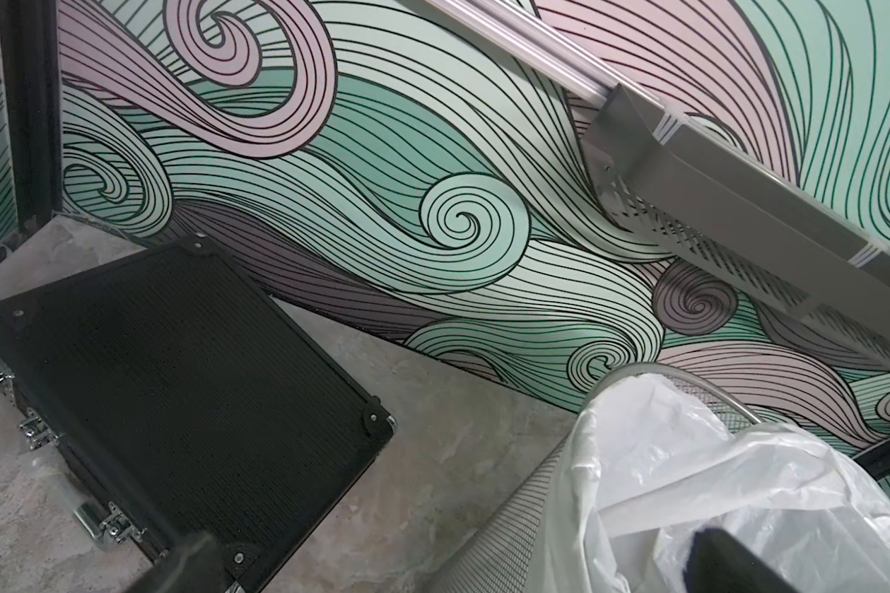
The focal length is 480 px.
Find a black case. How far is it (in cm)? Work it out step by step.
Pixel: (182, 386)
Edges: (52, 282), (314, 529)
Size in the image = sqrt((314 - 52)^2 + (529 - 282)^2) = 360 px
Actual size: about 30.0 cm
Depth = focal length * actual size / size in the image = 480 * 30.0 / 360 = 40.0 cm
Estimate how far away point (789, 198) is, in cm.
47.7
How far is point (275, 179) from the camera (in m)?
0.54
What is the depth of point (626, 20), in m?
0.43
